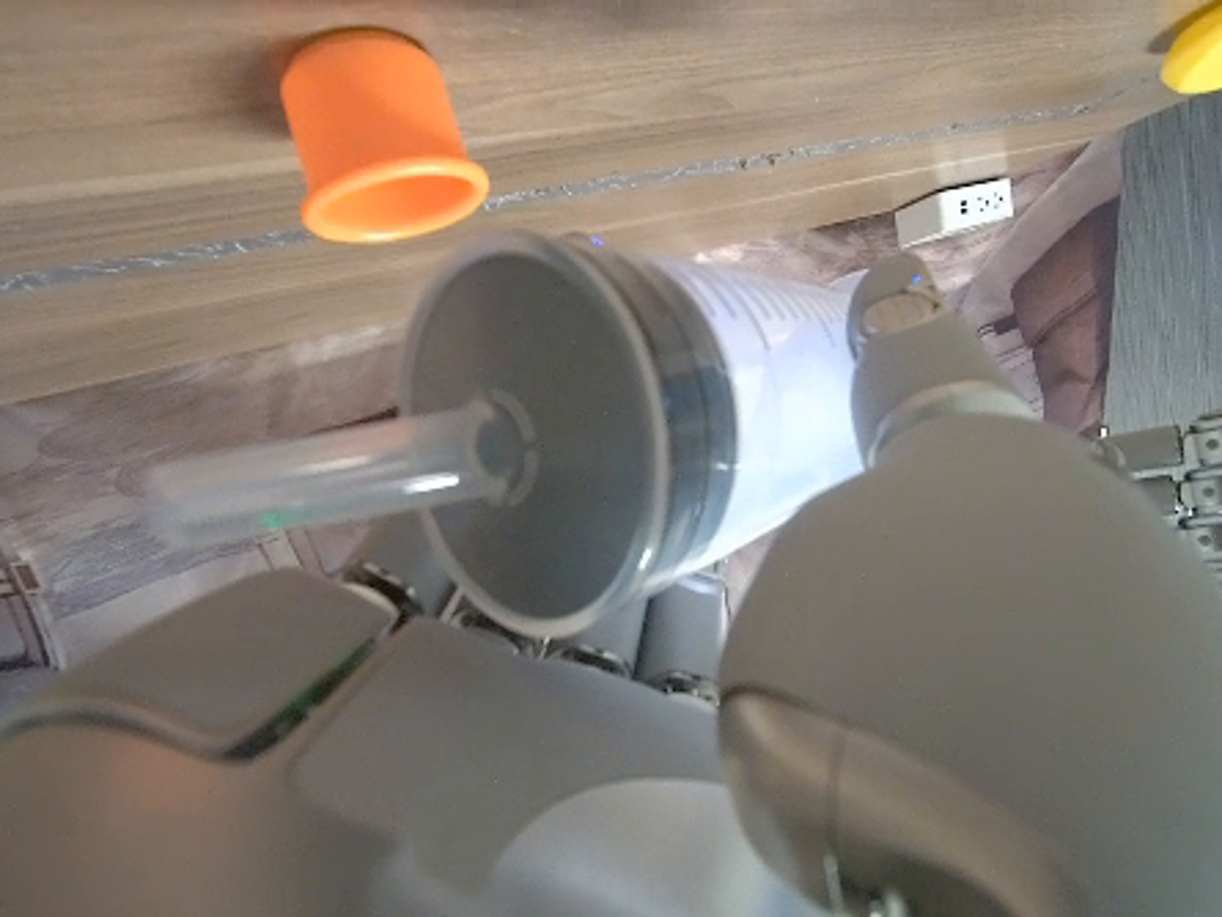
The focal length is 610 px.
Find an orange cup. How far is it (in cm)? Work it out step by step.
Position in the image: (372, 111)
Edge pixels: (298, 147), (455, 119)
Apparent span = sqrt((455 - 298)^2 + (147 - 119)^2) = 159 px
True span: about 4.6 cm
Depth = focal length * true span / apparent span = 610 * 4.6 / 159 = 17.6 cm
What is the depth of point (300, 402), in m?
0.53
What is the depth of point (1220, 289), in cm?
158.4
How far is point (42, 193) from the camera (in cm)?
20.8
